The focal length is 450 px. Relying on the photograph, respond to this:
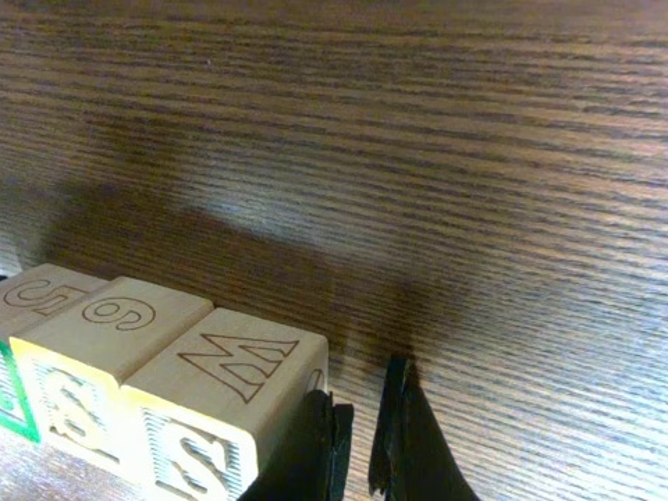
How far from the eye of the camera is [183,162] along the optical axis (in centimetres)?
9.8

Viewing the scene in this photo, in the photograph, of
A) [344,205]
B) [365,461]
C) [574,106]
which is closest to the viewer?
[574,106]

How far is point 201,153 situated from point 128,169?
2.2 cm

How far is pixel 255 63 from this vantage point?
0.08 m

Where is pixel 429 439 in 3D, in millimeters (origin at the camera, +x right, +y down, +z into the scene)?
(14, 28, 67)

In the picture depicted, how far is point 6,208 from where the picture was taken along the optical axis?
0.13 metres

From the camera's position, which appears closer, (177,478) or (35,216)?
(177,478)

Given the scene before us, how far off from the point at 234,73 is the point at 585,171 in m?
0.06

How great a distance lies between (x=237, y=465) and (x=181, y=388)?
1.7cm

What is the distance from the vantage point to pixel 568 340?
0.08 m

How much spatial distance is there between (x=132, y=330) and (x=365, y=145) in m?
0.06

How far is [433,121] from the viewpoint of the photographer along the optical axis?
7.4cm

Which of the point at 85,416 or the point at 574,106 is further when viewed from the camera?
the point at 85,416

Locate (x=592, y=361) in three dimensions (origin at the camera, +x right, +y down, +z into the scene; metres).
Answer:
(0.045, 0.019, 0.079)

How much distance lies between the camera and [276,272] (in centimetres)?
9.9

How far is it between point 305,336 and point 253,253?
0.83 inches

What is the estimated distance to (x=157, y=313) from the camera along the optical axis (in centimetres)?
10.2

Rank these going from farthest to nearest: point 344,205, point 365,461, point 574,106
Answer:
1. point 365,461
2. point 344,205
3. point 574,106

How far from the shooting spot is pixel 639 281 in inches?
2.80

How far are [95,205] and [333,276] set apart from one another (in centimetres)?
6.6

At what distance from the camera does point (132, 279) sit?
115 mm

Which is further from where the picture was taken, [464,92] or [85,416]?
[85,416]

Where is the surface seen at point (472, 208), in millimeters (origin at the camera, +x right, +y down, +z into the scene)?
(24, -7, 77)
